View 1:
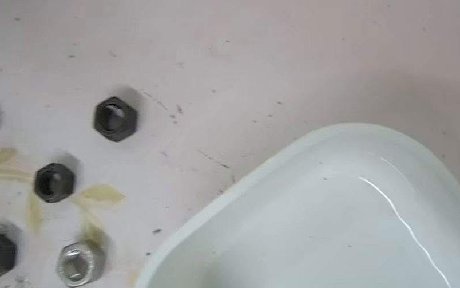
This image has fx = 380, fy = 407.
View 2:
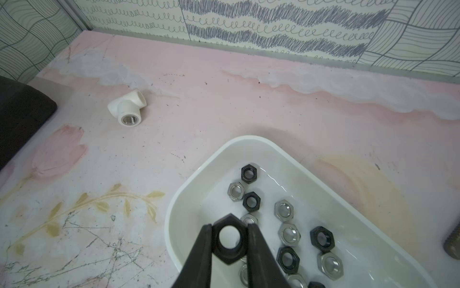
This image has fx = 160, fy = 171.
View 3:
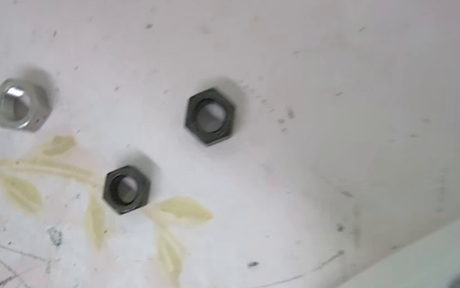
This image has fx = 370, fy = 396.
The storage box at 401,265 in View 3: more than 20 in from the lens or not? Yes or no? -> No.
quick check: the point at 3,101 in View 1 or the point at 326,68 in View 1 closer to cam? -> point at 326,68 in View 1
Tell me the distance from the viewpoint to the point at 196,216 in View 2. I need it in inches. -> 9.3
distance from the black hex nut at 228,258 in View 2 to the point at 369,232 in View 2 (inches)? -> 6.4
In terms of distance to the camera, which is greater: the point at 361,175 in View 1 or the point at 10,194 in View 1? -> point at 10,194 in View 1
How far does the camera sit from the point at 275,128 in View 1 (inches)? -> 9.6
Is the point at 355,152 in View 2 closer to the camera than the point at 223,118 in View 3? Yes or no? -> No.
